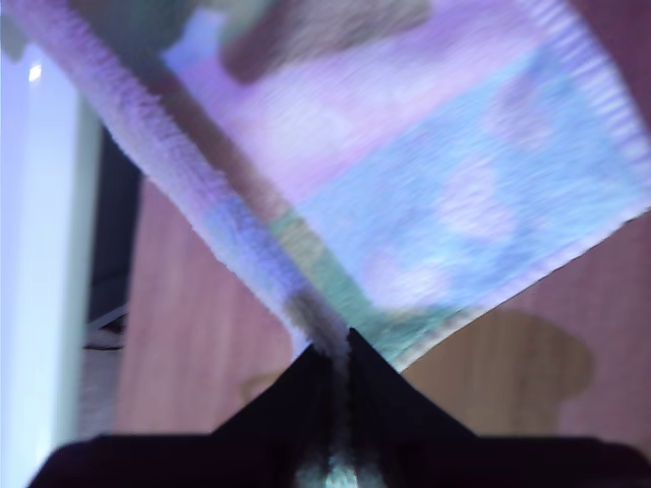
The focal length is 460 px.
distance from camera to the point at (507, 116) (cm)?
19 cm
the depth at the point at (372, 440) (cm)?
9 cm
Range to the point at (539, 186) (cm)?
19 cm
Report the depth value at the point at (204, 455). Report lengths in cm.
5 cm
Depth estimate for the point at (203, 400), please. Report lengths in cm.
21 cm
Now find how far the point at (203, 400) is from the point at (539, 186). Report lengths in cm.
17 cm
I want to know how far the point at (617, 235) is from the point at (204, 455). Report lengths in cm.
19 cm
